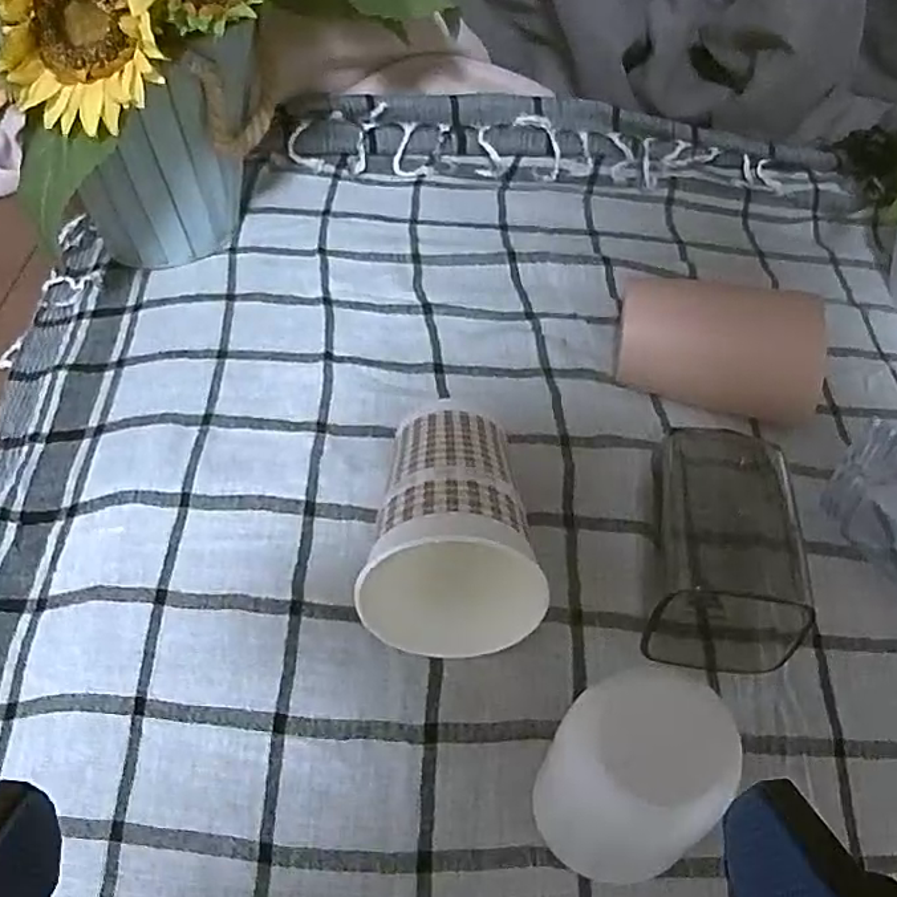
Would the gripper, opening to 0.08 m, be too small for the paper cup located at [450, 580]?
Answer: No.
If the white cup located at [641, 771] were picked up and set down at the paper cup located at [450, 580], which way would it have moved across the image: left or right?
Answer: Left.
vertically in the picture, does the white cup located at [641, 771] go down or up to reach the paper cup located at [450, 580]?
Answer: Up.
